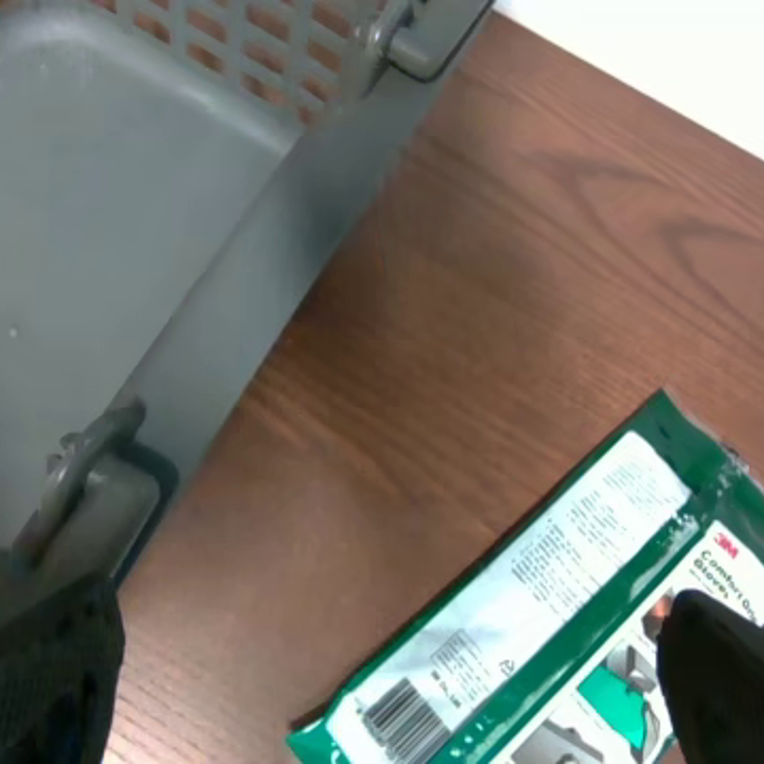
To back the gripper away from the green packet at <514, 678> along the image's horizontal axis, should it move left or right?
Left
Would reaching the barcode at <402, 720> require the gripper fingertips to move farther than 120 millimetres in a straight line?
Yes
